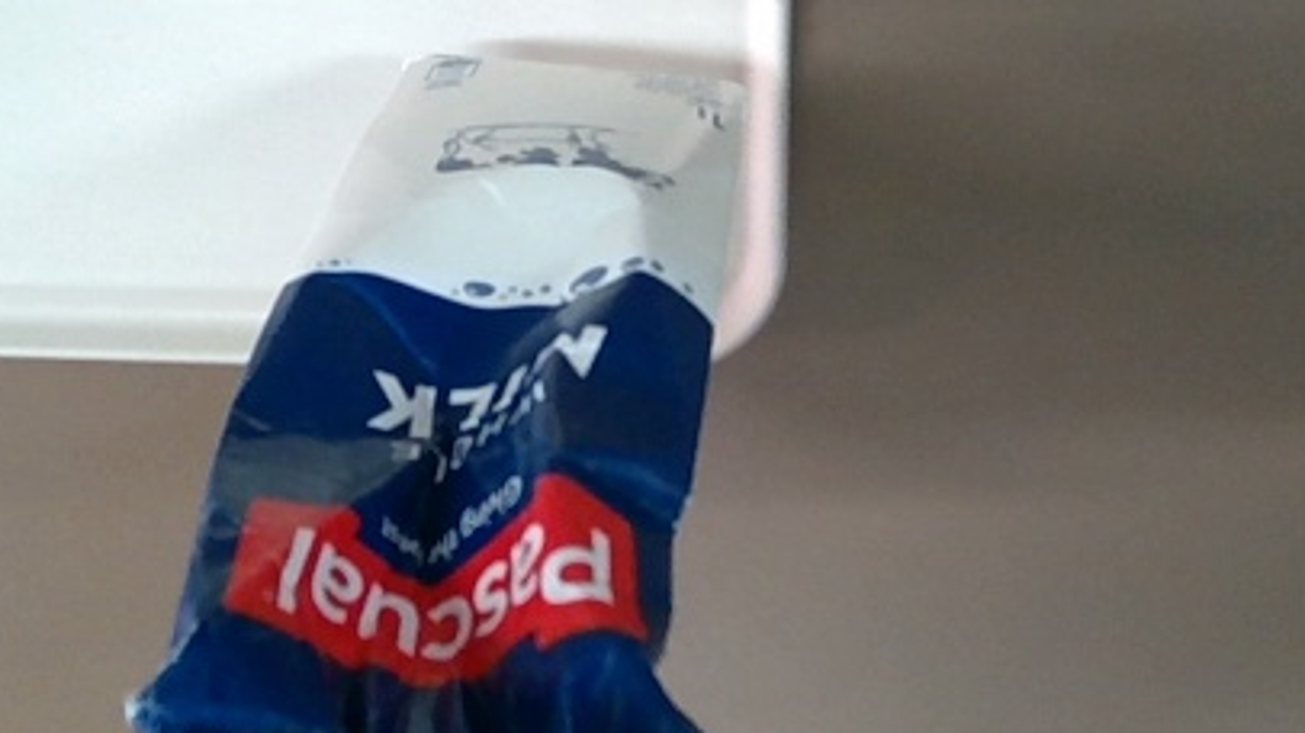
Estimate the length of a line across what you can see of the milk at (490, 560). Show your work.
Physical size ≈ 4.9 cm
Edge pixels: (195, 547), (670, 568)
Size in the image = √((670 - 195)² + (568 - 547)²) = 475 px
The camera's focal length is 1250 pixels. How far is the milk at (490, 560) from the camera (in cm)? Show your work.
Distance = focal length · physical size / size in the image = 1250 · 4.9 / 475 = 12.9 cm
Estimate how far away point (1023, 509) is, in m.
0.345
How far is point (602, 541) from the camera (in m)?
0.123
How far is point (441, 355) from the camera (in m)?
0.158
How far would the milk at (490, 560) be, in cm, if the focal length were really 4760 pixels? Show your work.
Distance = focal length · physical size / size in the image = 4760 · 4.9 / 475 = 49.1 cm
